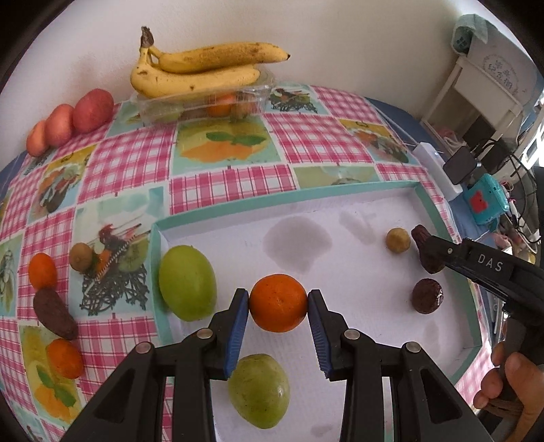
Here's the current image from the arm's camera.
When the surface at (422, 164) and the surface at (169, 173) are compared by distance to the camera, the closer is the surface at (169, 173).
From the viewpoint of this photo, the surface at (194, 341) is 2.7 inches away.
Of the surface at (137, 91) and the surface at (148, 129), the lower depth value goes to the surface at (137, 91).
Measured from the camera, the surface at (276, 99) is 11.4 inches away.
The Euclidean distance from the surface at (137, 91) to the surface at (169, 173) measures 5.2 inches.
